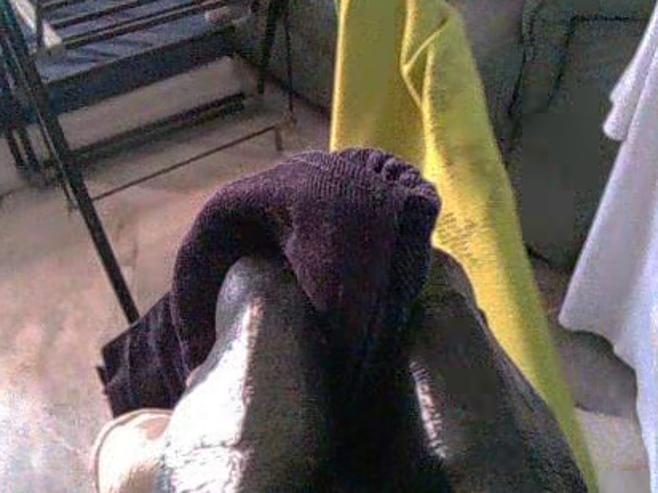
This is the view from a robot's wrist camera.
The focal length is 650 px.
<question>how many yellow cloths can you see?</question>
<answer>just one</answer>
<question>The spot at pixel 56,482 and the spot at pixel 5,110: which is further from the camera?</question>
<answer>the spot at pixel 5,110</answer>
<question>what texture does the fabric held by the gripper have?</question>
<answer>fine ribbed lines</answer>
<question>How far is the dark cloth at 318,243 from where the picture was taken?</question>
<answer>about 6.7 centimetres</answer>
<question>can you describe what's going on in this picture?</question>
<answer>a gripper is holding a bunched-up dark purple fabric item in the middle of the view. a yellow cloth hangs behind it and a white one hangs off to the right. there's a dark metal frame at the upper left over a pale, sunlit floor.</answer>
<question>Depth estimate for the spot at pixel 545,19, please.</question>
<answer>about 87.2 centimetres</answer>
